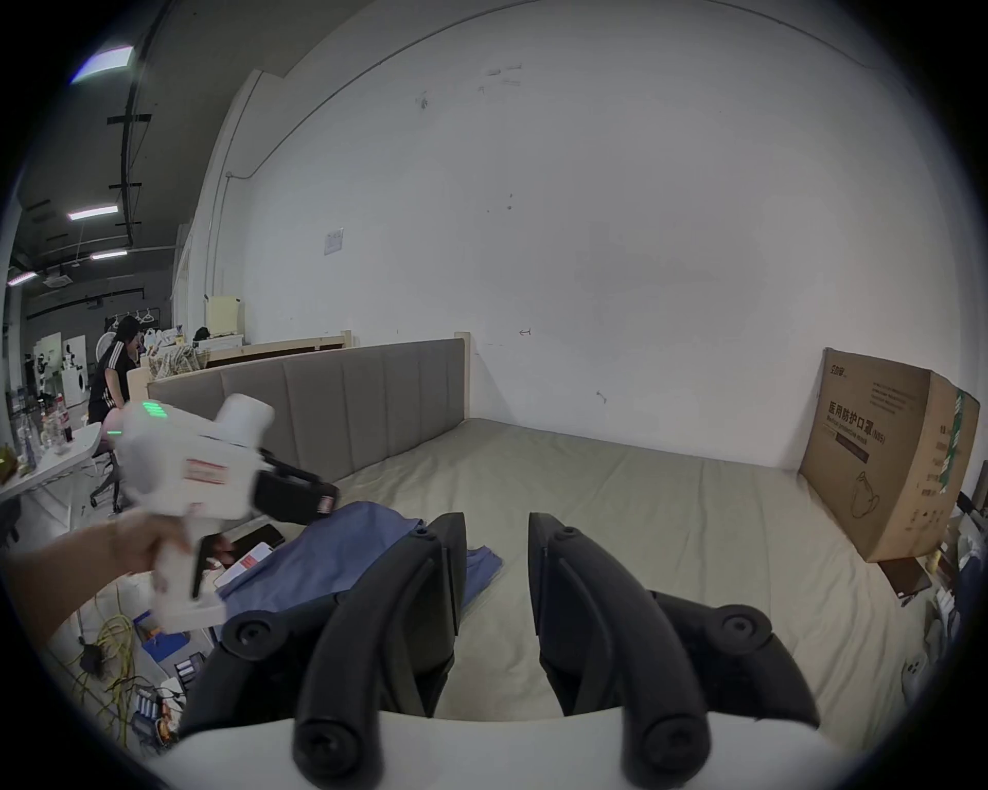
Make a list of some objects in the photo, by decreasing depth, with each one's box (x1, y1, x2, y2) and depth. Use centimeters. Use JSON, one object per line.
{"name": "white wall switch", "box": [324, 228, 343, 256], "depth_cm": 160.0}
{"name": "grey upholstered headboard", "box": [148, 337, 467, 481], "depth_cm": 71.8}
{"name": "blue cloth", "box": [218, 501, 502, 618], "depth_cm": 44.5}

